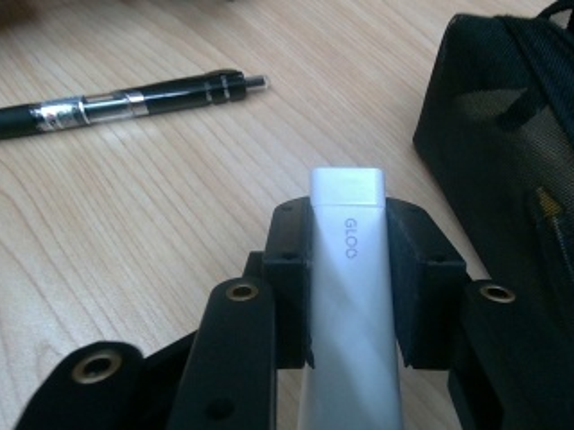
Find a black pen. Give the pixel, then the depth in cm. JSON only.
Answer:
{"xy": [92, 108], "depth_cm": 16.2}

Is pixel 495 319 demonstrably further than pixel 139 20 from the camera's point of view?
No

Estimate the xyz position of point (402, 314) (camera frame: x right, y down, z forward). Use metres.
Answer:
(0.025, 0.021, 0.082)

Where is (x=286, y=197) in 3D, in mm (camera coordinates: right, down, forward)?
(0, -7, 152)

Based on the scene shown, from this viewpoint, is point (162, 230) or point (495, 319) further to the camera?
point (162, 230)

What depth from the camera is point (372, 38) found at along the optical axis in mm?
201

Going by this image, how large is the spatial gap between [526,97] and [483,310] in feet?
0.196

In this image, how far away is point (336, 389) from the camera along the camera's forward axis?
3.21 inches

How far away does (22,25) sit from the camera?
19.9cm

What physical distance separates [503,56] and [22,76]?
7.73 inches

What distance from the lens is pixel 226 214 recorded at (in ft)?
0.487

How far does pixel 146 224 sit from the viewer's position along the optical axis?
0.146m

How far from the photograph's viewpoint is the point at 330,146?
6.52 inches

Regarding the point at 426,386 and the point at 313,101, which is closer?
the point at 426,386

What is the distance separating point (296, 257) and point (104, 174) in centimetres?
11.2

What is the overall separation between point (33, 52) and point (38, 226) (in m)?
0.098

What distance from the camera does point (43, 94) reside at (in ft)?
0.581

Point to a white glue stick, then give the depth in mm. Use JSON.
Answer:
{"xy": [350, 296], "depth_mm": 88}

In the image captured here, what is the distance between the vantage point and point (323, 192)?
0.102 m
